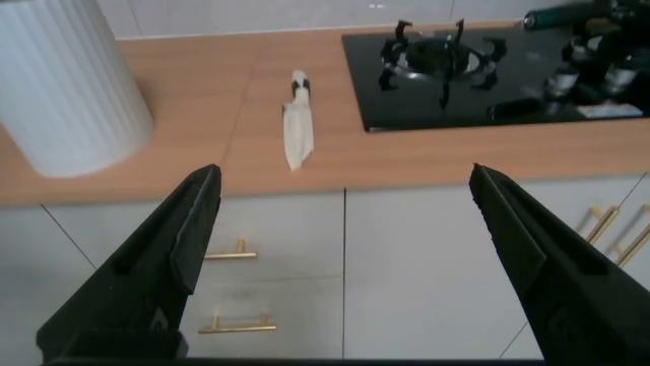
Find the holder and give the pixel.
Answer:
(70, 86)

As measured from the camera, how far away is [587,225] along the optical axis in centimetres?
50.4

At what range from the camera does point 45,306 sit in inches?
24.45

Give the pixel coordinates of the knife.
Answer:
(298, 128)

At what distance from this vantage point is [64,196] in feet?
1.29

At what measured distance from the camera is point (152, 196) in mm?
404

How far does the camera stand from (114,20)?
76.1 cm

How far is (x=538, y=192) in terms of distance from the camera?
0.44m
